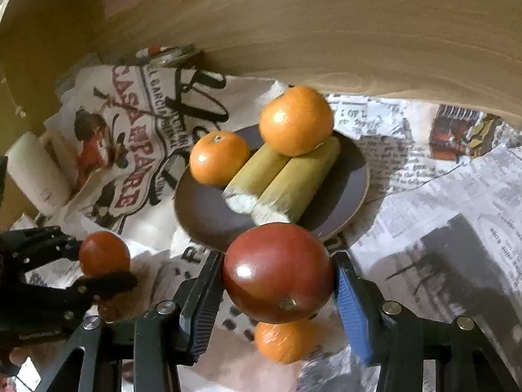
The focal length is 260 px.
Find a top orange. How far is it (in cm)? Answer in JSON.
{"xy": [296, 120], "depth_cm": 19.8}
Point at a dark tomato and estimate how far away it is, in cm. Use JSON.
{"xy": [278, 272], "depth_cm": 9.7}
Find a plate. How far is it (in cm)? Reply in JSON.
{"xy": [209, 211], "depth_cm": 24.5}
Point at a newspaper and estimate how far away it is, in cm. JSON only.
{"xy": [471, 211], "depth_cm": 19.3}
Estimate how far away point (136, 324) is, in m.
0.064
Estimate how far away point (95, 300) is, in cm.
14.6
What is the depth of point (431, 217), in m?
0.200
